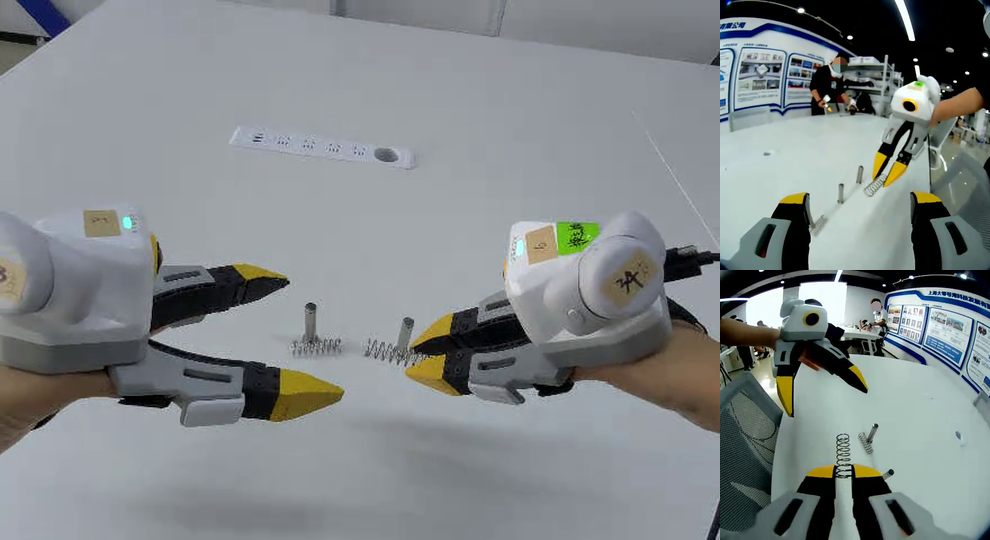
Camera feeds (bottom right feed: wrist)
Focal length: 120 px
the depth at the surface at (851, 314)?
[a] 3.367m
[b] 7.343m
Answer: a
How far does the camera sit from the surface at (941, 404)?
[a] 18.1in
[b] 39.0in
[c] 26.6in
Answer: a
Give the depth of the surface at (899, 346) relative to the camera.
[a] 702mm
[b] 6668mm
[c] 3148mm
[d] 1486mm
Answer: c
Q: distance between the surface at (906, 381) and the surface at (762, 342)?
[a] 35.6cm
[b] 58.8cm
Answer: b
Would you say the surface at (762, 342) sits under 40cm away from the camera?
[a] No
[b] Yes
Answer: b
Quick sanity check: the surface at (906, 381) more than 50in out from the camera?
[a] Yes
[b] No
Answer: b
